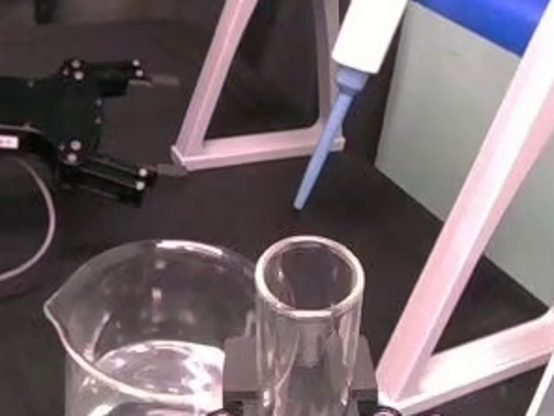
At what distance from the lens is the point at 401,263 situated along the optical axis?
56.6 centimetres

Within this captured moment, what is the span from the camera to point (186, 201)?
0.585m

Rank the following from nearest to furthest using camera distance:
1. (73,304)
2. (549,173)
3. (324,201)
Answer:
1. (73,304)
2. (324,201)
3. (549,173)

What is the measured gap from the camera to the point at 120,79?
0.474 m

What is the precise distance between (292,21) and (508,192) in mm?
669

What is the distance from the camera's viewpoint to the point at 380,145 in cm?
113.9

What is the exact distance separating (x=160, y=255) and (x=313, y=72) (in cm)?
74.4

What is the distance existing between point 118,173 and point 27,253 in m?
0.113

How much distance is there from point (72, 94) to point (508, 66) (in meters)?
0.608

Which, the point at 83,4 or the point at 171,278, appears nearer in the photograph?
the point at 171,278

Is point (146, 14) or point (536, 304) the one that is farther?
point (146, 14)

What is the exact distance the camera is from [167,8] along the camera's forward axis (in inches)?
35.89

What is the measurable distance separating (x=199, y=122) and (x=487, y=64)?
458 mm

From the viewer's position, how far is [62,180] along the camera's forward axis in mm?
430

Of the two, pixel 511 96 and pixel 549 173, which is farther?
pixel 549 173

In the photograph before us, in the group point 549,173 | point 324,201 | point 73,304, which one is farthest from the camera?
point 549,173

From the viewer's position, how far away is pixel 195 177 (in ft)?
2.020

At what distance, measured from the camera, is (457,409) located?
0.446 metres

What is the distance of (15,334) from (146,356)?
0.378ft

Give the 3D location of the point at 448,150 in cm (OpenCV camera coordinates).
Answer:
(23.2, -7.9, 101.3)

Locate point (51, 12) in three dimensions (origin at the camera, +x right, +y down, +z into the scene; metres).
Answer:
(-0.269, -0.233, 0.847)

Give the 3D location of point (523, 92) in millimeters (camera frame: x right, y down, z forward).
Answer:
(116, -55, 349)

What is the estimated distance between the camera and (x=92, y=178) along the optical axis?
1.402 ft
